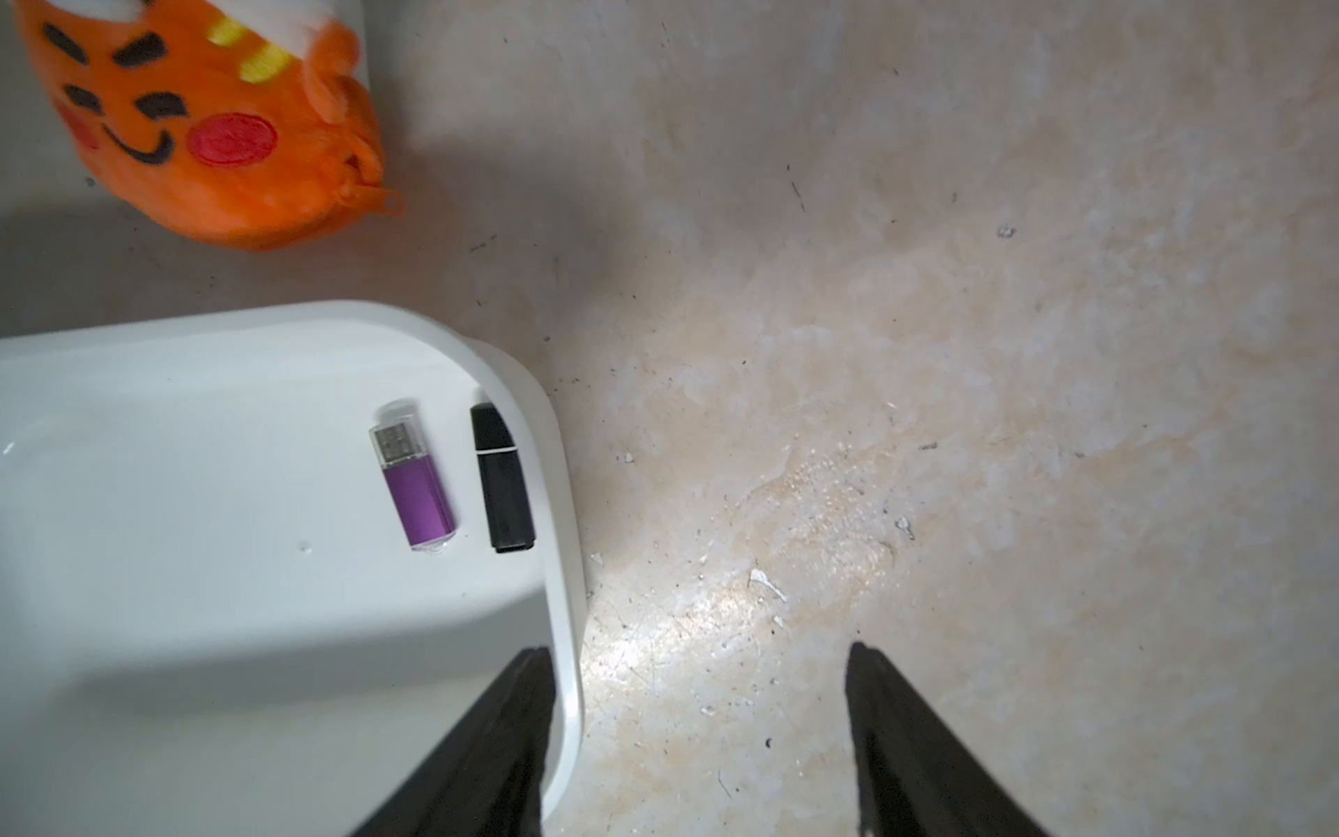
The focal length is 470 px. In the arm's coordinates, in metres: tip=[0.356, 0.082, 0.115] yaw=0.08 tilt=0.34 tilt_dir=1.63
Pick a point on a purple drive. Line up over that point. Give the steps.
Purple drive: at (397, 437)
Going straight down, the gripper lands at: (682, 505)
Offset right in the picture ≈ -0.114 m
Offset up in the picture ≈ 0.027 m
Picture right, in the arm's axes = (cos(yaw), sin(yaw)) = (cos(0.08), sin(0.08)) = (0.997, 0.080)
Picture up, in the arm's axes = (-sin(yaw), cos(yaw)) = (-0.080, 0.997)
Move = offset right · picture right + offset up · picture up = -0.114 · (0.997, 0.080) + 0.027 · (-0.080, 0.997) = (-0.116, 0.018) m
Goal = tip + move = (0.356, 0.082) + (-0.116, 0.018) = (0.240, 0.100) m
Length of the move = √((-0.116)² + 0.018²) = 0.117 m
Already lined up (within 0.02 m)? 0.117 ≥ 0.02, so no
